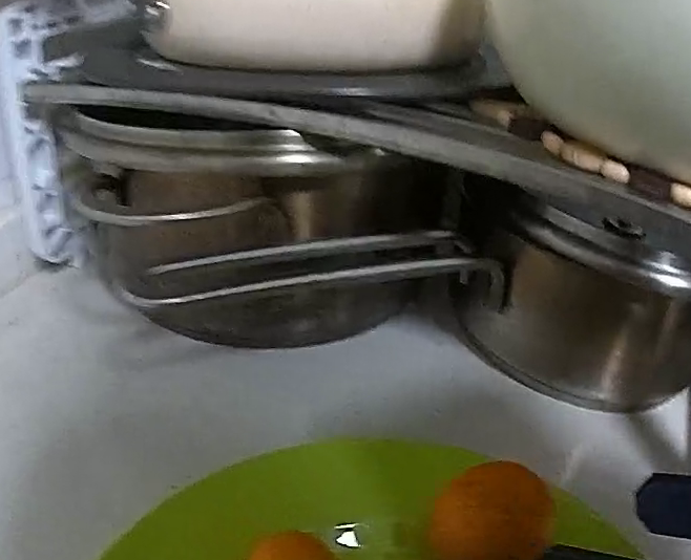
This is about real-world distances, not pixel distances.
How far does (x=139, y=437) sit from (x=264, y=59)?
174 millimetres

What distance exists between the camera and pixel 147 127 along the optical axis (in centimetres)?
25.9

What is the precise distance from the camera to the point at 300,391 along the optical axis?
29.9cm

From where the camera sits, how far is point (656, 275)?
255 millimetres

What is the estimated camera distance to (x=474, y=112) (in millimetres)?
261

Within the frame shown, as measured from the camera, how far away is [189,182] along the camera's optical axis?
0.868 ft

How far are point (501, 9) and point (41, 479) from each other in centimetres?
26.2

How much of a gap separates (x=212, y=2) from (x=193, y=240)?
10.7 cm

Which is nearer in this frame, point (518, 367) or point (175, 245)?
point (175, 245)

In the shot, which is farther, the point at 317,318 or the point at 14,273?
the point at 14,273

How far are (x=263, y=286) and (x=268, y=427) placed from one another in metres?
0.07

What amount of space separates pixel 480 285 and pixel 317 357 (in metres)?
0.09

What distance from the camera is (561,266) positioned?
27.7cm

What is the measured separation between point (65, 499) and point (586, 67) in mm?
254

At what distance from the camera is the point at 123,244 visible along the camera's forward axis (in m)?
0.29

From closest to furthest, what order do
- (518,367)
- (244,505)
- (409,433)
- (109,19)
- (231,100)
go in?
(244,505) < (231,100) < (409,433) < (518,367) < (109,19)

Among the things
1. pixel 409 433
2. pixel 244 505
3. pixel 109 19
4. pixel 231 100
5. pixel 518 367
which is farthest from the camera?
pixel 109 19

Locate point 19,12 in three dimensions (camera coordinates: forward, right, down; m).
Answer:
(0.290, -0.160, -0.152)

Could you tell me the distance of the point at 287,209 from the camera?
27.4 cm

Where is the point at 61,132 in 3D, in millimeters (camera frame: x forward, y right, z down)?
(295, -135, -80)

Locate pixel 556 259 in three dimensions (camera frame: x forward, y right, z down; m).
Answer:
(0.278, 0.093, -0.013)

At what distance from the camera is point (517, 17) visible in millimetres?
218

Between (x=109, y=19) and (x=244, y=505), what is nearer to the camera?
(x=244, y=505)
